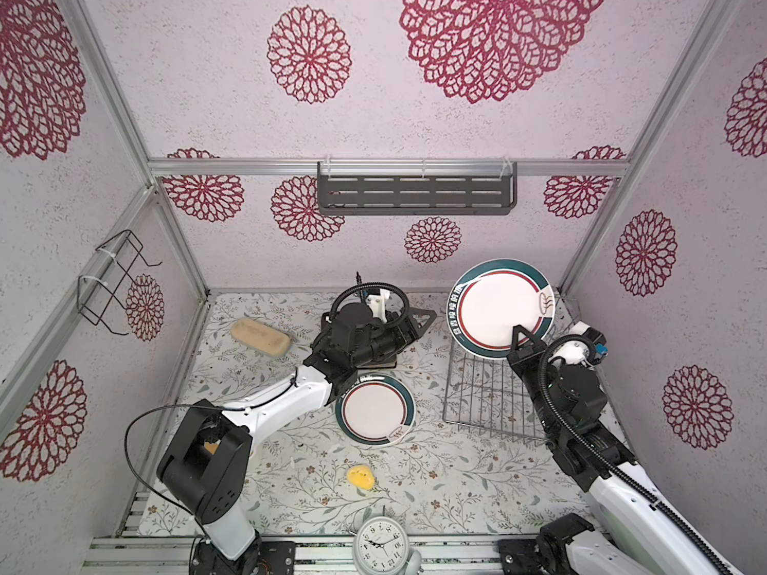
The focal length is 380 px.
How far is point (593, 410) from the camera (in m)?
0.535
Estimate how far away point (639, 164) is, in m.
0.926
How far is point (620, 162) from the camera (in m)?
0.950
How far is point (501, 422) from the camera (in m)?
0.939
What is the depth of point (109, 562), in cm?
76.6
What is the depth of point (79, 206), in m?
0.738
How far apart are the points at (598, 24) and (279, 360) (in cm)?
102.0
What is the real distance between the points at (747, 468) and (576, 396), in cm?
45.8
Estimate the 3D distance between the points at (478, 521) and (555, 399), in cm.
41.3
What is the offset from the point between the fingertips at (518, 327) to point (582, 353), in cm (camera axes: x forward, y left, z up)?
-9.9, -6.7, -4.2
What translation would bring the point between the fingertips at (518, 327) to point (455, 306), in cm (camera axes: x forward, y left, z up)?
5.2, 10.8, 4.4
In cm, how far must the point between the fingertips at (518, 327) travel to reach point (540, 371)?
18.9
